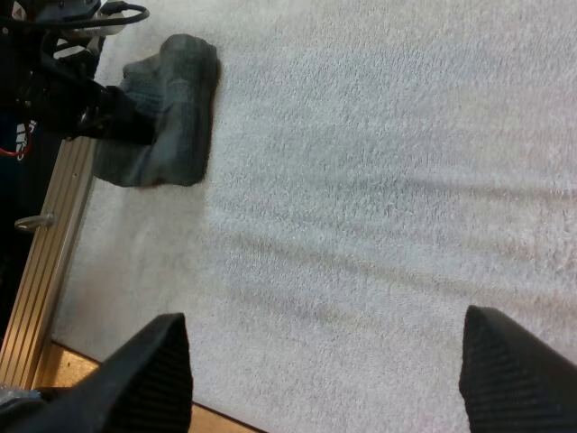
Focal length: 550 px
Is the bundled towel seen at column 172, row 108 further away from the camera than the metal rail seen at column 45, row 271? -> no
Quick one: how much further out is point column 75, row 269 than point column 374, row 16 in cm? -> 21.4
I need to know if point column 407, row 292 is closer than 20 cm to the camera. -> no
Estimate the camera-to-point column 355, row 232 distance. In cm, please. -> 41.0
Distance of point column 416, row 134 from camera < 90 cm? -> yes
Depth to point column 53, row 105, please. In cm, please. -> 49.7
